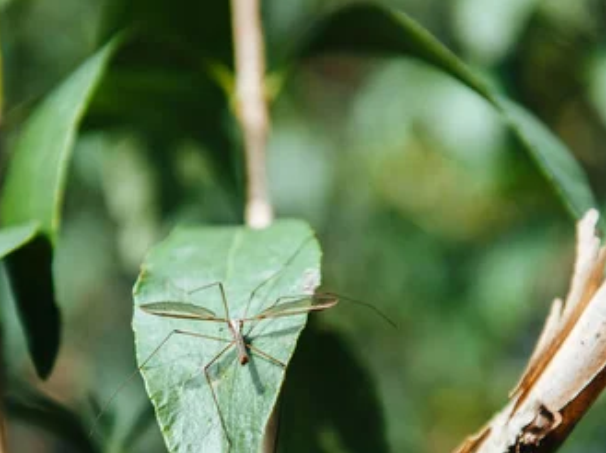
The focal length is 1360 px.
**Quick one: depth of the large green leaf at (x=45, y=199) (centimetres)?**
28 cm

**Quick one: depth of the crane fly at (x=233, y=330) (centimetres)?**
24 cm

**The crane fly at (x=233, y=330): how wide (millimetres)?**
37 mm

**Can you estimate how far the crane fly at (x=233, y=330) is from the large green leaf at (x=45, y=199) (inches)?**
2 in

